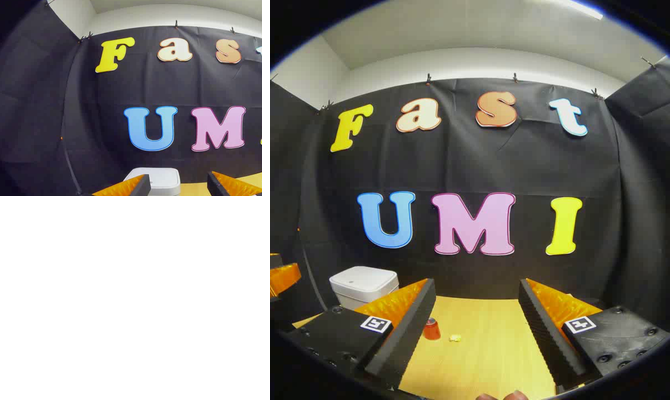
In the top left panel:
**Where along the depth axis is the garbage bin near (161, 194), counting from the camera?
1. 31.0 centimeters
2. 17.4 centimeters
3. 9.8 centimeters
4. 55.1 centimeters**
1.

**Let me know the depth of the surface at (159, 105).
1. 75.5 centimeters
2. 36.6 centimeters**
1.

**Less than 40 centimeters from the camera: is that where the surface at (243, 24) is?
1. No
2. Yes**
1.

